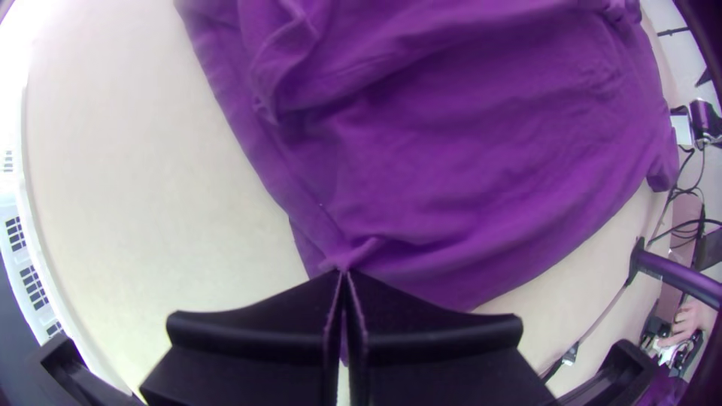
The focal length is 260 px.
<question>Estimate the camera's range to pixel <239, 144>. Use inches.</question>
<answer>Close to 5.2 inches.</answer>
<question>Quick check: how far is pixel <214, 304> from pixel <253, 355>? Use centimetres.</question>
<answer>It comes to 13.2 centimetres.</answer>
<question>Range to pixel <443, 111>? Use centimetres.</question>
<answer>It's about 12.7 centimetres away.</answer>
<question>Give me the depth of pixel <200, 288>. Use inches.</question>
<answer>Roughly 5.6 inches.</answer>
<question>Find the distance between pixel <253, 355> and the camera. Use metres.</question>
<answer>Maybe 0.038 metres.</answer>
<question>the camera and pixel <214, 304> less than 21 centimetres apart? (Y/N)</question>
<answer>Y</answer>
